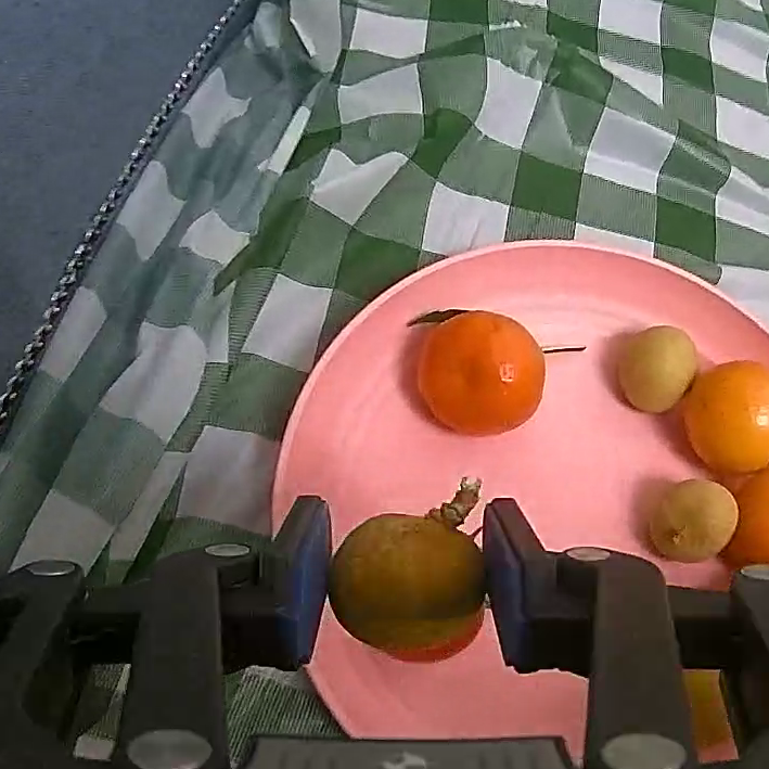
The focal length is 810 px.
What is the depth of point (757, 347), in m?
0.273
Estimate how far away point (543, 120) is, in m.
0.330
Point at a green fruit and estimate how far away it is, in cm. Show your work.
Position in the image: (657, 362)
Edges: (631, 404), (680, 330)
Apparent size = sqrt((680 - 631)^2 + (404 - 330)^2) = 89 px
Physical size: about 3.1 cm
Distance from the camera = focal length * physical size / apparent size = 810 * 3.1 / 89 = 28.2 cm
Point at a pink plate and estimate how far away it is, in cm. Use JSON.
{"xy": [585, 465], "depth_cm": 25.9}
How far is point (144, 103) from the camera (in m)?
0.259
